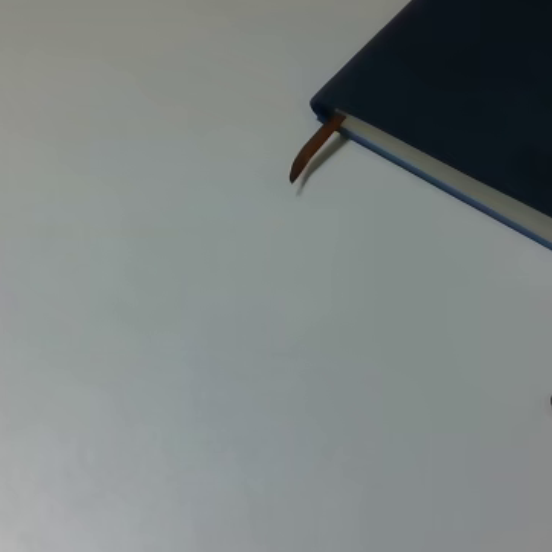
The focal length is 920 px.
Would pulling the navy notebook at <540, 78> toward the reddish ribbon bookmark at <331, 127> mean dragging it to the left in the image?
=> yes
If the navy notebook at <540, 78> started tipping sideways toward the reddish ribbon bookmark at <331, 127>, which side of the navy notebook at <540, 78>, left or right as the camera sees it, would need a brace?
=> left
